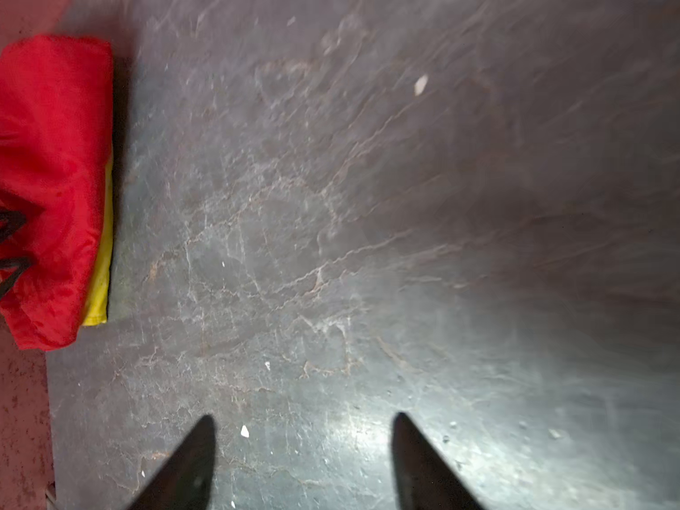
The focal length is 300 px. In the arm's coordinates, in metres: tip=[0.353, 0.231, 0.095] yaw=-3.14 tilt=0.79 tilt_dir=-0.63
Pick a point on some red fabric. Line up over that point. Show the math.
Red fabric: pixel (29, 112)
Going straight down, the gripper lands at: (395, 357)
Error right in the picture: about -0.361 m
Error up in the picture: about 0.189 m
Picture right, in the arm's axes = (cos(yaw), sin(yaw)) = (cos(-3.14), sin(-3.14)) = (-1.000, -0.002)
Picture up, in the arm's axes = (-sin(yaw), cos(yaw)) = (0.002, -1.000)
Move = error right * picture right + error up * picture up = -0.361 * (-1.000, -0.002) + 0.189 * (0.002, -1.000) = (0.361, -0.188) m
Target = tip + move = (0.353, 0.231) + (0.361, -0.188) = (0.714, 0.043) m
Length of the move = sqrt(0.361^2 + (-0.188)^2) = 0.407 m
Lined up before moving (within 0.02 m)? 0.407 >= 0.02, so no
